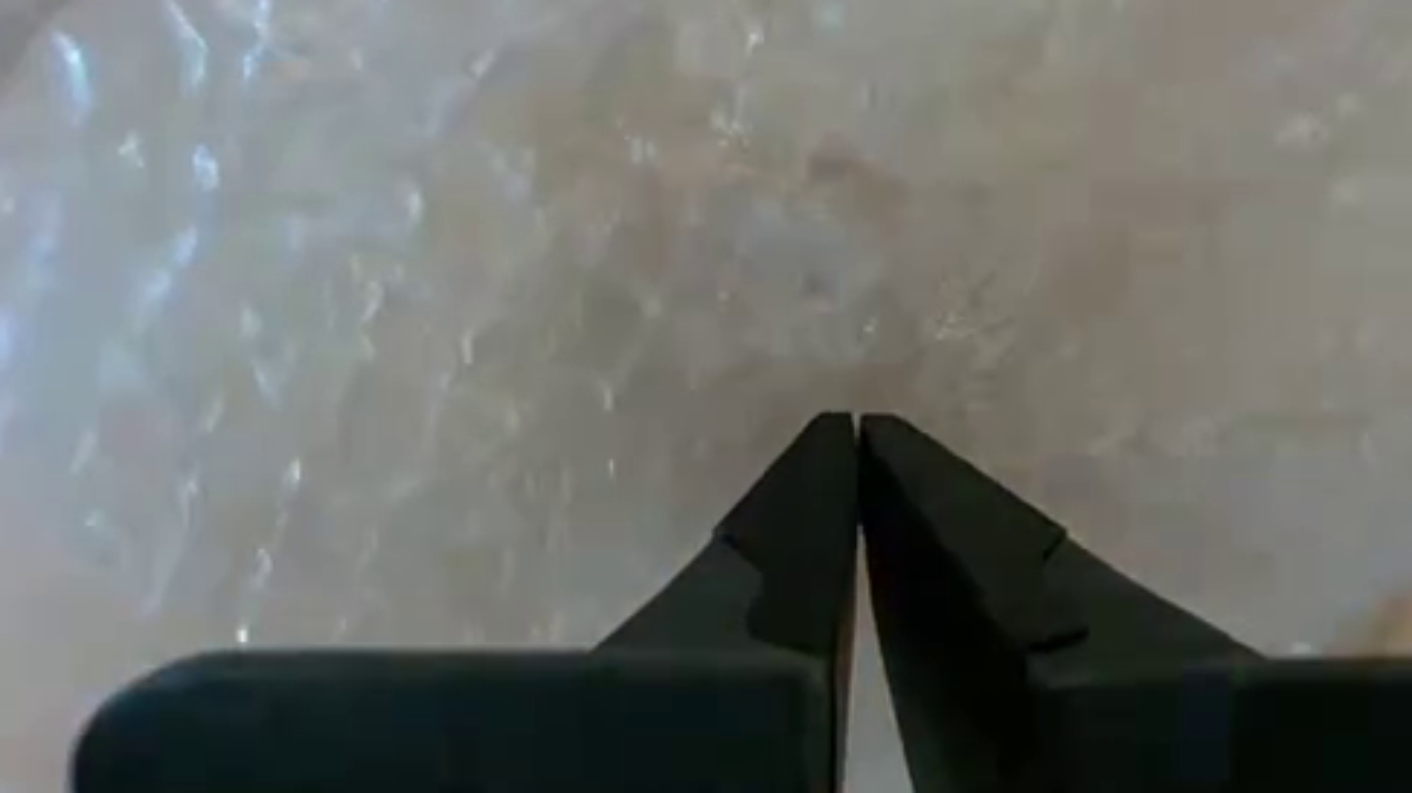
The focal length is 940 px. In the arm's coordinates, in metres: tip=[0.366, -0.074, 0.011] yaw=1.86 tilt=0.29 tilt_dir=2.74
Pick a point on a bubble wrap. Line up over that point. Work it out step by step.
Bubble wrap: pixel (483, 123)
Where the gripper would land: (841, 436)
Offset right in the picture: about -0.042 m
Offset up in the picture: about 0.039 m
Picture right, in the arm's axes = (cos(yaw), sin(yaw)) = (cos(1.86), sin(1.86)) = (-0.285, 0.958)
Picture up, in the arm's axes = (-sin(yaw), cos(yaw)) = (-0.958, -0.285)
Move = offset right * picture right + offset up * picture up = -0.042 * (-0.285, 0.958) + 0.039 * (-0.958, -0.285) = (-0.025, -0.051) m
Target = tip + move = (0.366, -0.074) + (-0.025, -0.051) = (0.341, -0.125) m
Length of the move = sqrt((-0.025)^2 + (-0.051)^2) = 0.057 m
Lined up before the move (within 0.02 m)? 0.057 >= 0.02, so no
